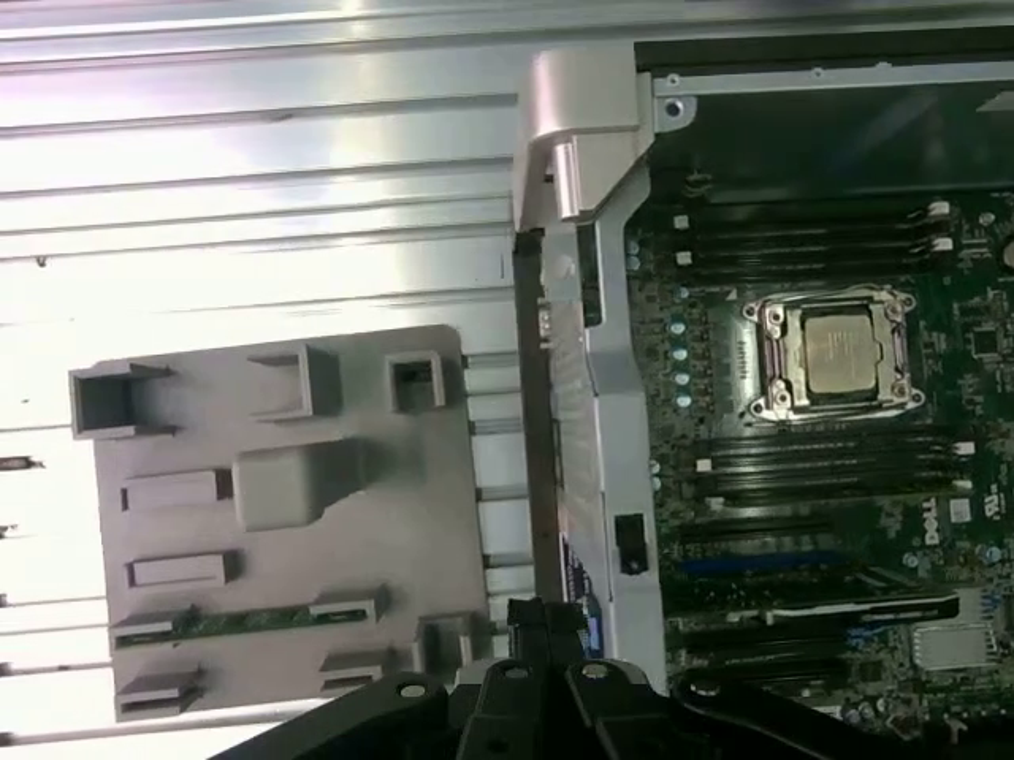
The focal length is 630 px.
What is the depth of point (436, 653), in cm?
35.2
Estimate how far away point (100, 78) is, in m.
0.377
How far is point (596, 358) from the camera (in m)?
0.219
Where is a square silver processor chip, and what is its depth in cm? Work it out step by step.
Pixel: (835, 344)
Edge pixels: (760, 361), (907, 349)
Apparent size = √((907 − 760)² + (361 − 349)²) = 147 px
True size ≈ 8.7 cm
Distance from the camera = focal length × true size ÷ apparent size = 630 × 8.7 ÷ 147 = 37.3 cm
